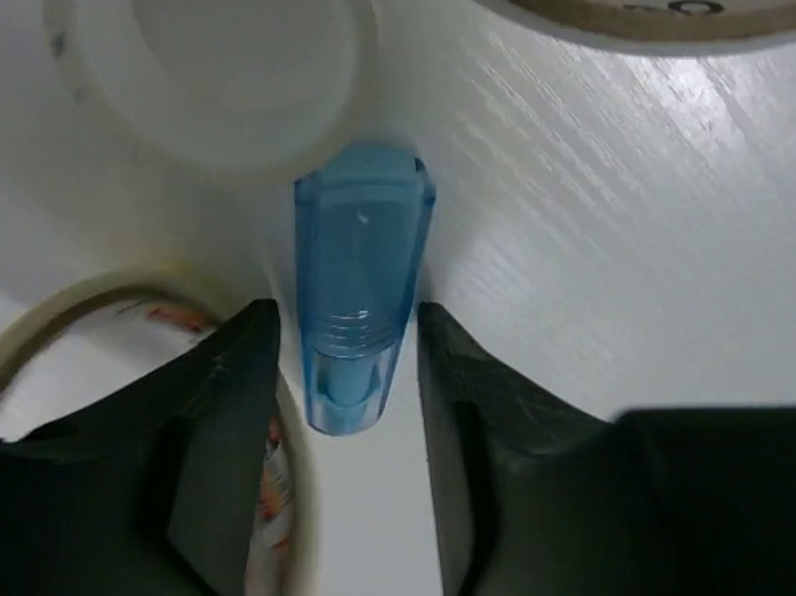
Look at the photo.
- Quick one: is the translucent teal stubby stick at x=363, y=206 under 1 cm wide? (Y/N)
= N.
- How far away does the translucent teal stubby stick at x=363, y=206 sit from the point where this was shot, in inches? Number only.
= 4.7
